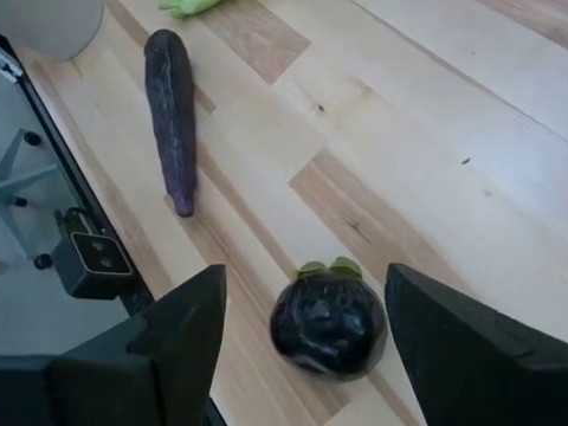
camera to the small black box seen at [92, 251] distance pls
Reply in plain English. That's 11 inches.
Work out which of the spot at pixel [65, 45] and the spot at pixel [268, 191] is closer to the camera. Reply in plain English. The spot at pixel [268, 191] sits closer.
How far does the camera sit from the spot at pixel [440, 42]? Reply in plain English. Looks like 10 inches.
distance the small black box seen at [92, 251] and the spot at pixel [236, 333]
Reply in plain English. I'd say 5 inches.
